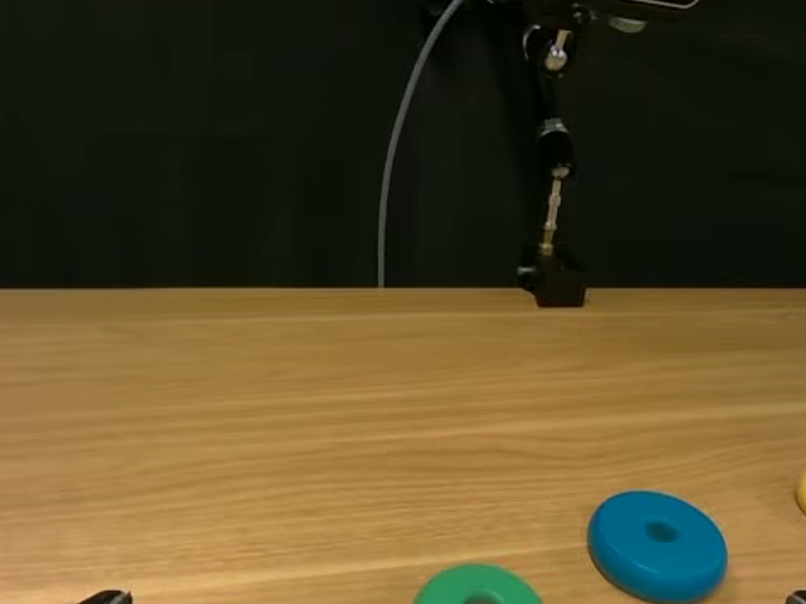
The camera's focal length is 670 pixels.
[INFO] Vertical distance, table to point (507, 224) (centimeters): 4.6
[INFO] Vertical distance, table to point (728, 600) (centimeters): 0.0
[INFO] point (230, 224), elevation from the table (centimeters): 3.7
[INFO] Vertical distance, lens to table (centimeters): 23.0
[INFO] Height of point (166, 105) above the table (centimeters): 13.7
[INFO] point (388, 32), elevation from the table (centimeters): 20.6
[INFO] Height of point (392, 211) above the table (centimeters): 5.4
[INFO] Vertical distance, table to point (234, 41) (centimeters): 19.0
